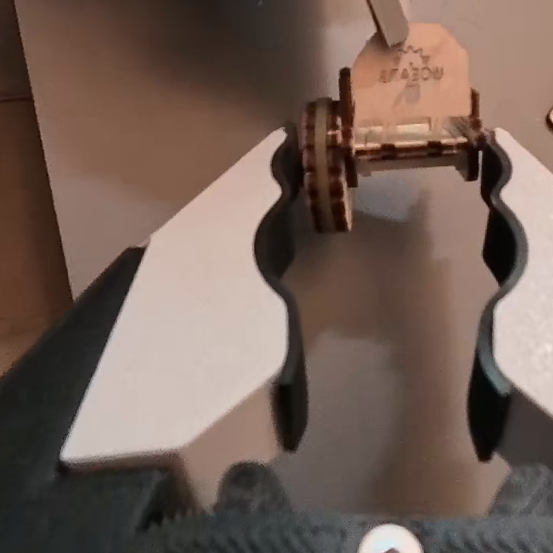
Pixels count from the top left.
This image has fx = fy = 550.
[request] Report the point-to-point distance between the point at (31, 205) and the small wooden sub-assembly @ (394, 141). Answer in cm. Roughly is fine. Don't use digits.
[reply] fifteen centimetres
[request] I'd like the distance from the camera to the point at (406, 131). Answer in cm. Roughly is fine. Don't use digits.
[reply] twelve centimetres
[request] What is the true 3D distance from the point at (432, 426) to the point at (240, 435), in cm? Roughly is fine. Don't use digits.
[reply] eleven centimetres
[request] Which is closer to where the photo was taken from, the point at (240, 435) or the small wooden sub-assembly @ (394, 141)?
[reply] the point at (240, 435)
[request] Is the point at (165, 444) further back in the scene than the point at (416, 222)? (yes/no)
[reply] no
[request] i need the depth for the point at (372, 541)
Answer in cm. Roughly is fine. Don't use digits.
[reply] six centimetres
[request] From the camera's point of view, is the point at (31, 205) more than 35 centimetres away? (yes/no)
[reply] no
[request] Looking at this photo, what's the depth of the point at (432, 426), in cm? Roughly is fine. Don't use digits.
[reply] seventeen centimetres
